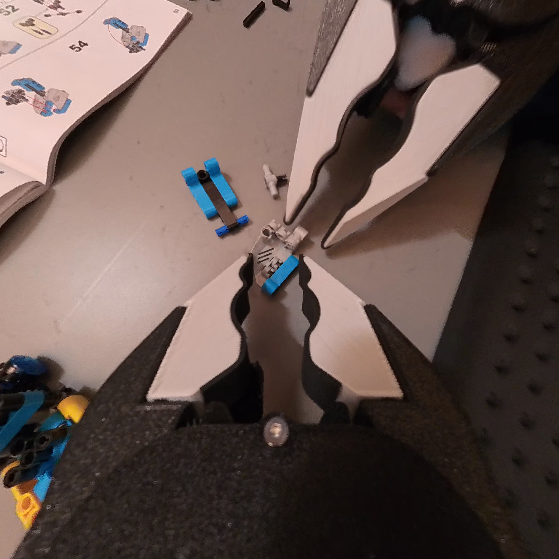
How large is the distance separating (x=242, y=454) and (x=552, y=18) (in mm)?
175

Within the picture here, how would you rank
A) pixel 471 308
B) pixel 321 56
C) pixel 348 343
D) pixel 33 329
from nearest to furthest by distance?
1. pixel 348 343
2. pixel 321 56
3. pixel 33 329
4. pixel 471 308

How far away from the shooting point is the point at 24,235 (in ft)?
0.467

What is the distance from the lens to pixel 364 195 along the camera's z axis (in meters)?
0.126

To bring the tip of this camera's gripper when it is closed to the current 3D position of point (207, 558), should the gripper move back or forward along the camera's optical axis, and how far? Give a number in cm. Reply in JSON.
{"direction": "back", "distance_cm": 11.6}

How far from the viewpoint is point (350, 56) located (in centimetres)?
10.5

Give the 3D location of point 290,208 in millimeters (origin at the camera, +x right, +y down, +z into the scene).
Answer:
(7, -43, 141)

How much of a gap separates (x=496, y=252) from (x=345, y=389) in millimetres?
178

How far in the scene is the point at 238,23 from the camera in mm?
200

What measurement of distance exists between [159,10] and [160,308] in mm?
238

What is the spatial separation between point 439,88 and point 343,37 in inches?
1.86

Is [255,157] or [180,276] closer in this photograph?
[180,276]

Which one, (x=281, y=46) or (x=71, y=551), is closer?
(x=71, y=551)

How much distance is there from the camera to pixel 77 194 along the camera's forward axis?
5.98 inches

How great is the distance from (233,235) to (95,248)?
8.5 cm

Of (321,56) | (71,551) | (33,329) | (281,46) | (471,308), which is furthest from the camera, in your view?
(281,46)

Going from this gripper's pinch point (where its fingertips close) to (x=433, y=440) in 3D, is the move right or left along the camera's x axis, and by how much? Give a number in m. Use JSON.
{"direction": "right", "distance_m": 0.035}

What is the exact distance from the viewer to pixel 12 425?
100mm

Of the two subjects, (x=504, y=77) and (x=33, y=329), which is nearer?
(x=504, y=77)

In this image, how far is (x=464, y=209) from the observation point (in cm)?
19.0

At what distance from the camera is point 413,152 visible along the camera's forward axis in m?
0.113

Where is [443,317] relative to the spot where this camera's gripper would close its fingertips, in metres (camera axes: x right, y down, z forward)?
(0.118, 0.042, 0.015)

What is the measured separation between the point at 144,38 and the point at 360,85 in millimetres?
187

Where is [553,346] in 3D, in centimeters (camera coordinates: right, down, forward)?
(17.6, 4.3, 15.1)

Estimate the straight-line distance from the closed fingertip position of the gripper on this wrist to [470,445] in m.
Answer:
0.120

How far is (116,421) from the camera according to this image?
0.057m

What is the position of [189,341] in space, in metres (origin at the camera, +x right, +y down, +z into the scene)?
(-0.030, 0.021, 0.078)
